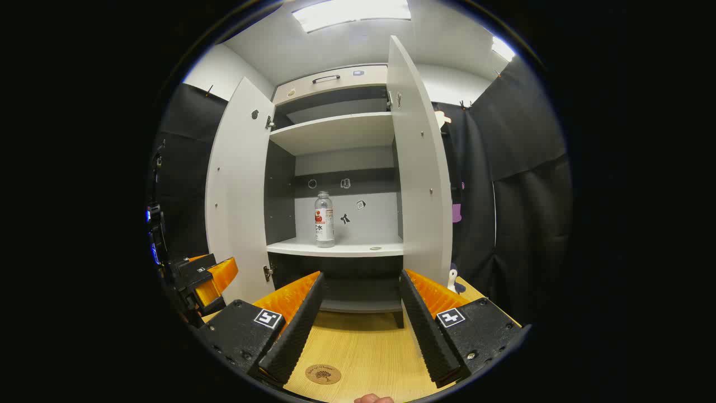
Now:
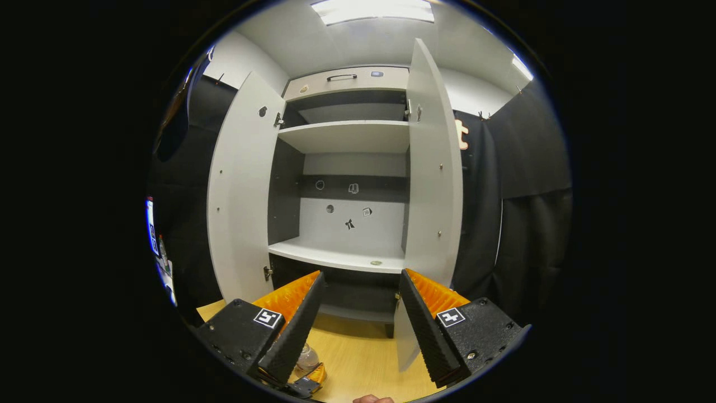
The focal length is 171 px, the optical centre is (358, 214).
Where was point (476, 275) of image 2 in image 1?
[478, 257]
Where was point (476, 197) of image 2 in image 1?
[466, 183]
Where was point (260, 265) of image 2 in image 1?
[260, 265]
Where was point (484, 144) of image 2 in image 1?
[468, 130]
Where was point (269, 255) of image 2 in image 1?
[268, 254]
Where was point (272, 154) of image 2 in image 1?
[265, 154]
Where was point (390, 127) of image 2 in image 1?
[374, 119]
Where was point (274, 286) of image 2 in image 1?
[275, 287]
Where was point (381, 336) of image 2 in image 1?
[390, 327]
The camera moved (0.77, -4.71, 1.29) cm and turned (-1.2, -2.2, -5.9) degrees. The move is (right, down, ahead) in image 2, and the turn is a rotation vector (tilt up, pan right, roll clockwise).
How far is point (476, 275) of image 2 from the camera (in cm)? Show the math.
Match in image 1: (478, 257)
Lens distortion: too large to triangulate
Estimated depth ≈ 79.2 cm
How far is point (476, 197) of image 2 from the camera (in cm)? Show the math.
Match in image 1: (466, 183)
Lens distortion: too large to triangulate
Estimated depth ≈ 77.0 cm
